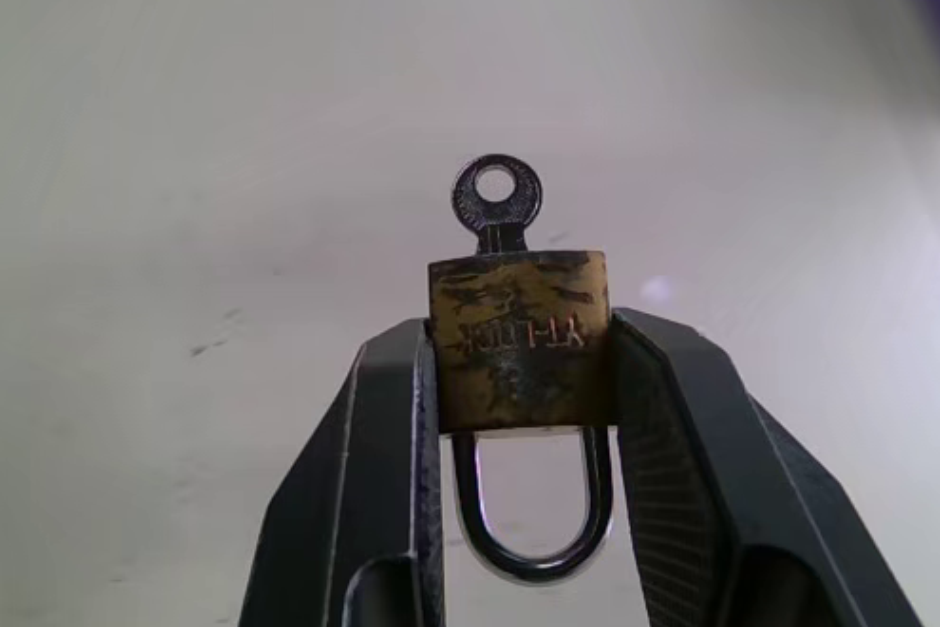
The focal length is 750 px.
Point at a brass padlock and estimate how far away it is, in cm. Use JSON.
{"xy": [521, 316], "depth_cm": 9.5}
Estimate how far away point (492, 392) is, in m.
0.095
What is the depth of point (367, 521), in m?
0.064
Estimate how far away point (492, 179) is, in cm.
11.4
